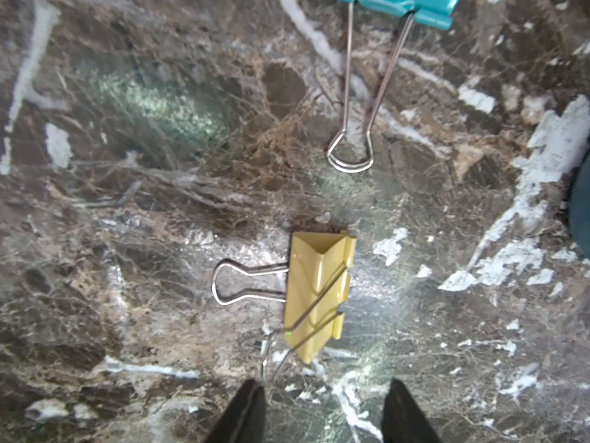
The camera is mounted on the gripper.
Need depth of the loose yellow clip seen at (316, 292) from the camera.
Approx. 4.9 inches.
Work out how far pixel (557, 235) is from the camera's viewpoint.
Approx. 6.0 inches.
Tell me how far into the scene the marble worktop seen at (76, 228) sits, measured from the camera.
Approx. 5.0 inches.
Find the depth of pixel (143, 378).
Approx. 6.2 inches.
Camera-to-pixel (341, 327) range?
Approx. 5.9 inches.
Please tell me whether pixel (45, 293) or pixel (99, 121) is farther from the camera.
Pixel (45, 293).
